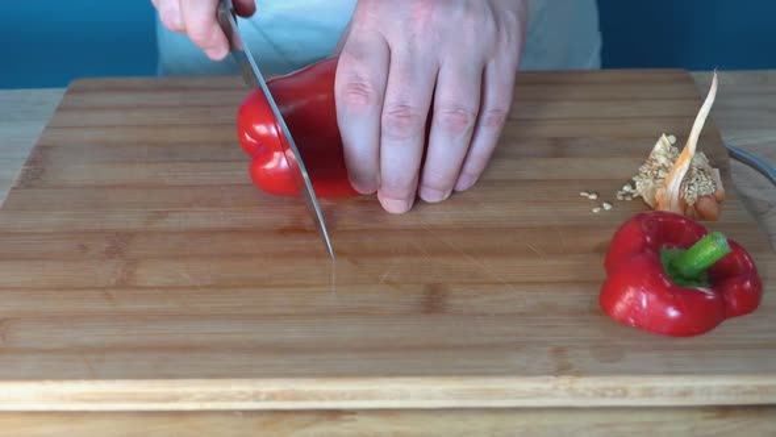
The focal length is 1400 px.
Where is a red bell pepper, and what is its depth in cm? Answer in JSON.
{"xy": [676, 277], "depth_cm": 70.5}
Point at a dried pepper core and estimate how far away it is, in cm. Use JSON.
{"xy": [681, 174], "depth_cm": 75.7}
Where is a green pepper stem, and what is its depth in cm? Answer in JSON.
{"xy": [701, 256], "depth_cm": 68.6}
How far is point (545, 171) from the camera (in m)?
0.802
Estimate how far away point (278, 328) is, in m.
0.695
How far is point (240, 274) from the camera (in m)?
0.728
